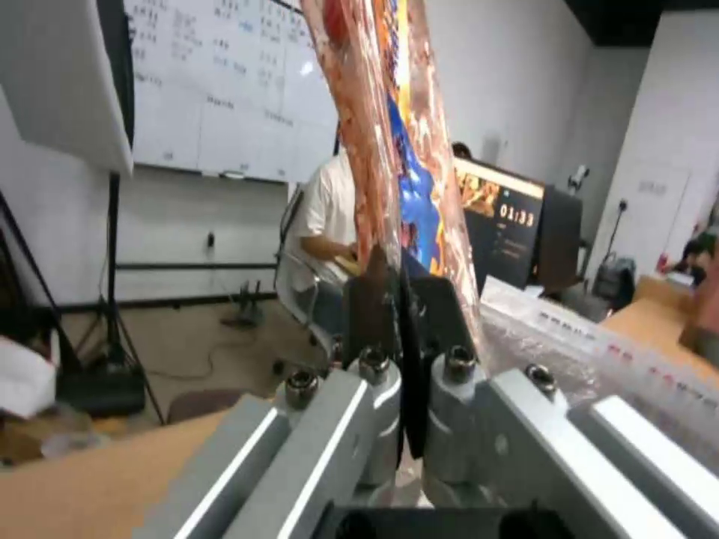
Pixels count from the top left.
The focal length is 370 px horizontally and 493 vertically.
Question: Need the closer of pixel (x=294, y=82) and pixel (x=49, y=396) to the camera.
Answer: pixel (x=49, y=396)

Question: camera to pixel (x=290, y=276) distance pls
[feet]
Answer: 6.5 feet

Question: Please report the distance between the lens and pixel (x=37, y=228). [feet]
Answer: 6.9 feet

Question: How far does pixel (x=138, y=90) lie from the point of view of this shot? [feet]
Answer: 7.2 feet

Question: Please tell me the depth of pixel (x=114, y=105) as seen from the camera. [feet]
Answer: 3.9 feet

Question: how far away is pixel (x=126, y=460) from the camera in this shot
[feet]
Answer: 1.7 feet

